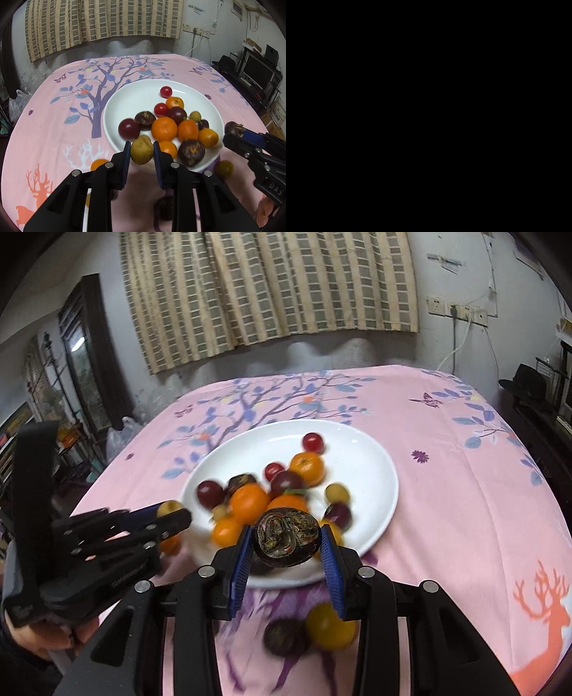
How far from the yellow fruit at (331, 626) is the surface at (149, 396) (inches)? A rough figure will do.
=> 54 inches.
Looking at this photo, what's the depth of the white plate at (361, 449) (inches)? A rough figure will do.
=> 11 inches.
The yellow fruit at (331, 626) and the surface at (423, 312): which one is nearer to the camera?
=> The yellow fruit at (331, 626).
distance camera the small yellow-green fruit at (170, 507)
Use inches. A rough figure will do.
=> 7 inches.
